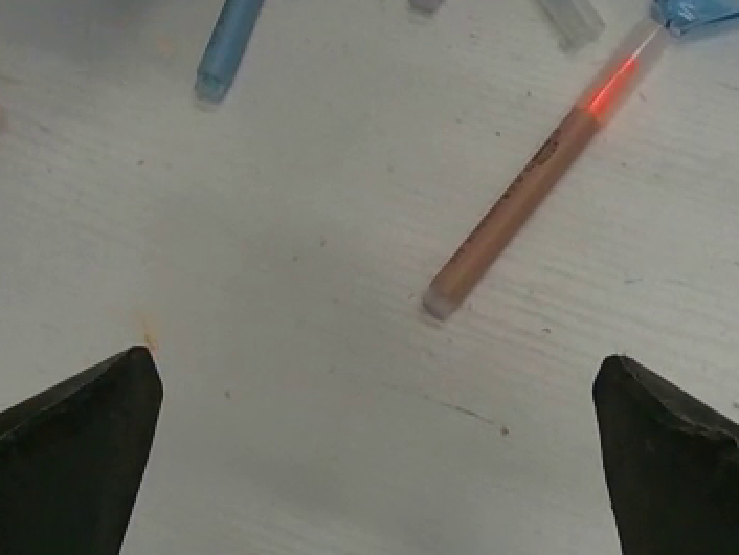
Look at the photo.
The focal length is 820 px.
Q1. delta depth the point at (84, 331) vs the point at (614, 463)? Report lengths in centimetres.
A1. 13.9

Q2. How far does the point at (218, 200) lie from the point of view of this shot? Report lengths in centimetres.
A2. 28.2

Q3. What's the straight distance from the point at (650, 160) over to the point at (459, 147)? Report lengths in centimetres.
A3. 6.3

